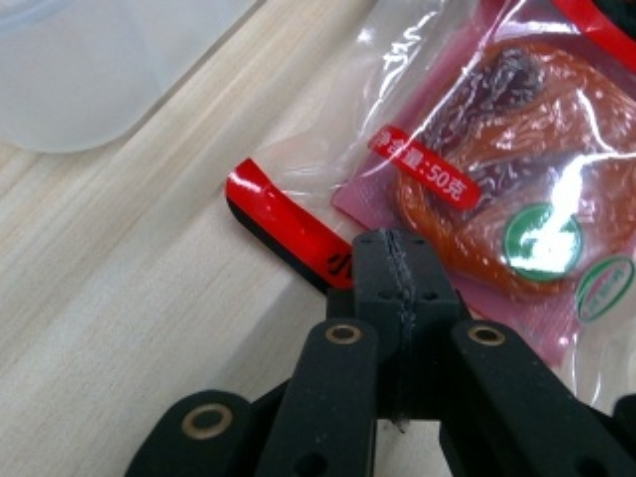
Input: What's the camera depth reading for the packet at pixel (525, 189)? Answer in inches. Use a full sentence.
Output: Looking through the camera, the packet at pixel (525, 189) is about 3.2 inches away.
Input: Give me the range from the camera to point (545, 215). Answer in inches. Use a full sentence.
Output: From where the picture was taken, point (545, 215) is about 3.2 inches away.
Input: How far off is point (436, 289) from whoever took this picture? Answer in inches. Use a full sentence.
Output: From the lens, point (436, 289) is about 2.9 inches away.
